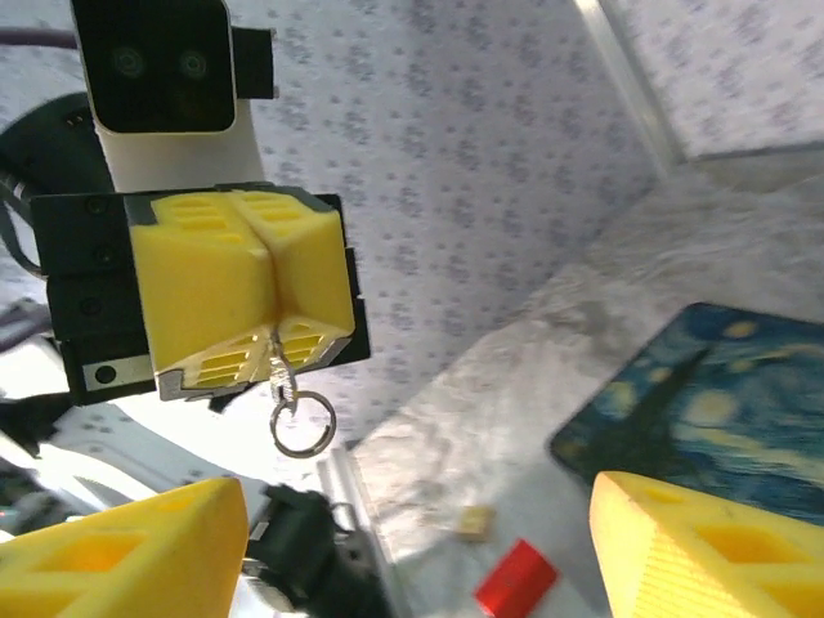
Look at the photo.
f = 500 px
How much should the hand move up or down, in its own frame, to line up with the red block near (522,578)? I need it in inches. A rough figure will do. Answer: Shift 11 in down.
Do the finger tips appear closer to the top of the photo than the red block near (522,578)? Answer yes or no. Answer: Yes.
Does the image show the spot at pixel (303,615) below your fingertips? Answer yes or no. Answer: Yes.
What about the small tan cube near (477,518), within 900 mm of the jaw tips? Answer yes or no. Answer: yes
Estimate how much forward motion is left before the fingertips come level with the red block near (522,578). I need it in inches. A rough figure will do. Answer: Approximately 7 in.
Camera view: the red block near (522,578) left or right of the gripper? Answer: I'm going with right.
